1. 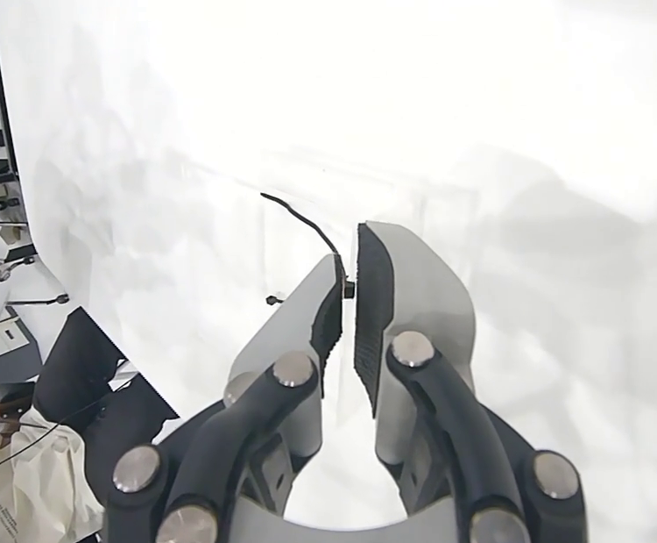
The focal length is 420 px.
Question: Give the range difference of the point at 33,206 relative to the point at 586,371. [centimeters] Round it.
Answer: 32 cm.

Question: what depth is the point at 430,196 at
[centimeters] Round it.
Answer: 16 cm.

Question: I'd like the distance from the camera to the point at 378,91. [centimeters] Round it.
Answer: 15 cm.

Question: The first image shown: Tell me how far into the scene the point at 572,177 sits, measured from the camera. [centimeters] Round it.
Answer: 12 cm.

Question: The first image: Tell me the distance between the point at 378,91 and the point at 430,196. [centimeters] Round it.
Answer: 4 cm.

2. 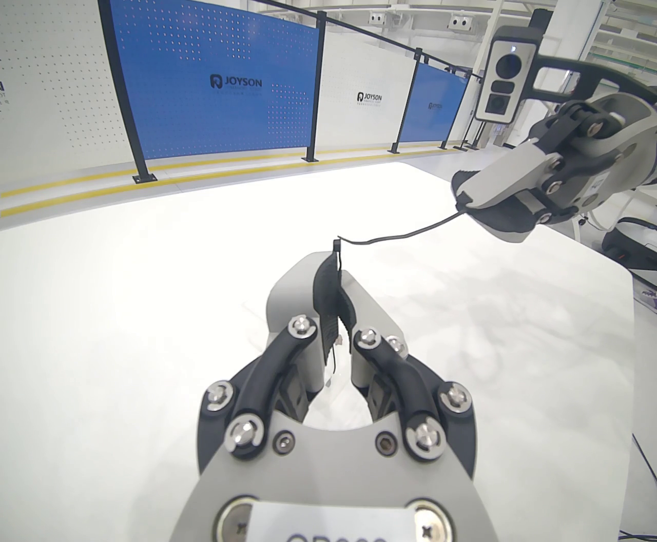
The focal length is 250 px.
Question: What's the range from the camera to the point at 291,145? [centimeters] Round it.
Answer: 249 cm.

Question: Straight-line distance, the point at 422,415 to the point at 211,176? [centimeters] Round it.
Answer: 239 cm.

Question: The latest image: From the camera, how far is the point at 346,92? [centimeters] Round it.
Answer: 256 cm.

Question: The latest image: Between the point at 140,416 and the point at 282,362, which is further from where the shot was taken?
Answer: The point at 140,416.

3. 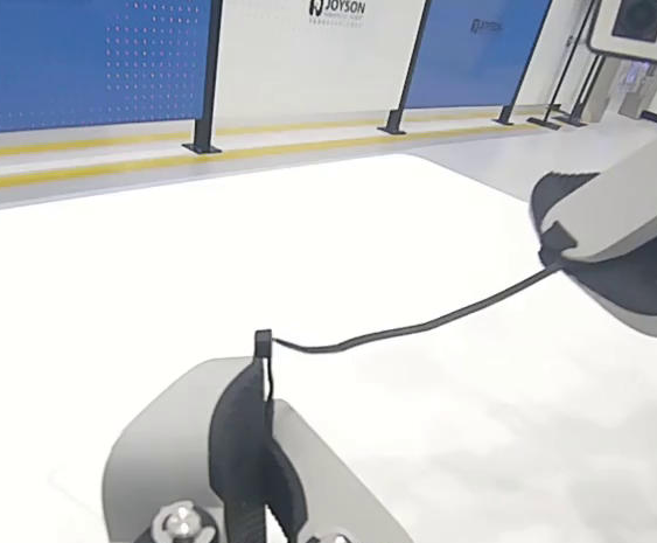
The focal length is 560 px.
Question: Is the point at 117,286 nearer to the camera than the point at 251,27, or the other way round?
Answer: The point at 117,286.

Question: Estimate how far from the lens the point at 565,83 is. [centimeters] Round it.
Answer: 475 cm.

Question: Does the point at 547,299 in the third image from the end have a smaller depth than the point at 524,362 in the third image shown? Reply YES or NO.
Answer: YES.

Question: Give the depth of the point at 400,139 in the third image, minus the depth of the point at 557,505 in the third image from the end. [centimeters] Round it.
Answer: 367 cm.

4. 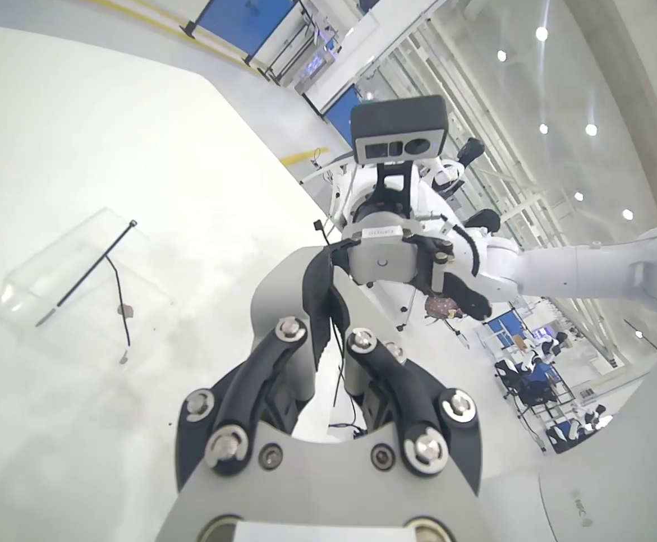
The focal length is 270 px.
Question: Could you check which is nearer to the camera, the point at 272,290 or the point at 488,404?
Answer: The point at 272,290.

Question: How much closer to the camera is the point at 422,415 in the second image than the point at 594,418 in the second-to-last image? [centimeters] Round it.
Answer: 28 cm.

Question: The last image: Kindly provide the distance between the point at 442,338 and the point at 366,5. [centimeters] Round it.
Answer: 465 cm.

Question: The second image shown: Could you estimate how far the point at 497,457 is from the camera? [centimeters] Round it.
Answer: 16 cm.

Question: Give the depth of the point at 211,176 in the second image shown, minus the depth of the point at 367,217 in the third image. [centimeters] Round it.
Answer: 148 cm.

